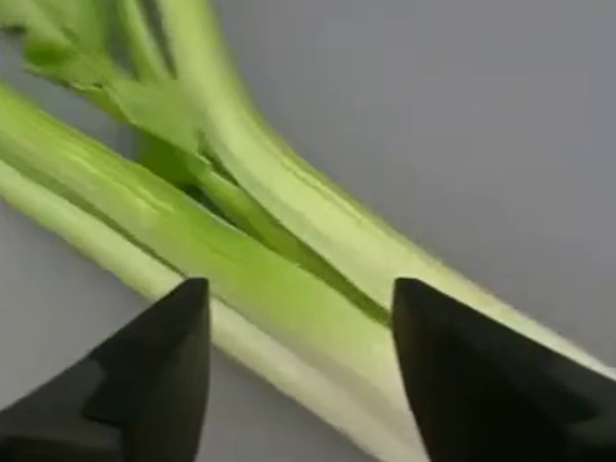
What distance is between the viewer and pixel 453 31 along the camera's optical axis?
21.9cm

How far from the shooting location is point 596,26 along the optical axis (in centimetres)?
22.9

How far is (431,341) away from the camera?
0.089 metres

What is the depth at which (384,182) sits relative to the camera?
0.204m

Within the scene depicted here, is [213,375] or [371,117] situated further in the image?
[371,117]

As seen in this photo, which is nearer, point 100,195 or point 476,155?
point 100,195

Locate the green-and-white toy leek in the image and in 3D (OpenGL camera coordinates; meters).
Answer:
[202, 217], at (-0.030, 0.004, -0.166)

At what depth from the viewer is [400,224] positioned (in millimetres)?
202

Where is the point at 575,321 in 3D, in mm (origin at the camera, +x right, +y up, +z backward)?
(87, -29, -205)

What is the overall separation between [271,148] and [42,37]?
81 mm

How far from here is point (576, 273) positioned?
0.208m

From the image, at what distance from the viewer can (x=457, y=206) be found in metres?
0.206

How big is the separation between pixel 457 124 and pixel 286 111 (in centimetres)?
6.0

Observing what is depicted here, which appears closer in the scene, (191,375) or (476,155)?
(191,375)

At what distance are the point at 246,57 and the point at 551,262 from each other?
0.125 metres

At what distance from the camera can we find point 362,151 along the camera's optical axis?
205 millimetres

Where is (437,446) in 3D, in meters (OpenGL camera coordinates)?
(0.018, -0.031, -0.089)

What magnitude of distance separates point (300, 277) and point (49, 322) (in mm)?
81
